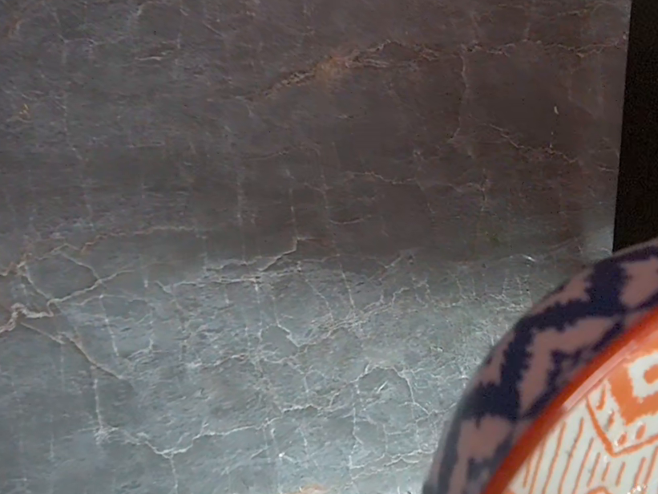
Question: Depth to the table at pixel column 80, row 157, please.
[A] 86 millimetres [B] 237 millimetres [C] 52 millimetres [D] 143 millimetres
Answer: [B]

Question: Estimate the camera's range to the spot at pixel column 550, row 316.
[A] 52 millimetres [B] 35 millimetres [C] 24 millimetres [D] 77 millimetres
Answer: [D]

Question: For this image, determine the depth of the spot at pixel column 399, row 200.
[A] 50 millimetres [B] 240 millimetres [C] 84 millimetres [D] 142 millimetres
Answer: [B]

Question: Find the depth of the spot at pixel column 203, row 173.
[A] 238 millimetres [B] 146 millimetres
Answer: [A]

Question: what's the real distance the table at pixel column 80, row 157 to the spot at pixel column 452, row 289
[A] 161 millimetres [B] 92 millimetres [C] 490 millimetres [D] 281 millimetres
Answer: [A]

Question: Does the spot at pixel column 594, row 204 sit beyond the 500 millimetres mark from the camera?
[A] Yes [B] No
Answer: [B]

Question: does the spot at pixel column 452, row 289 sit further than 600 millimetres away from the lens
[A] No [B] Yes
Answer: [A]

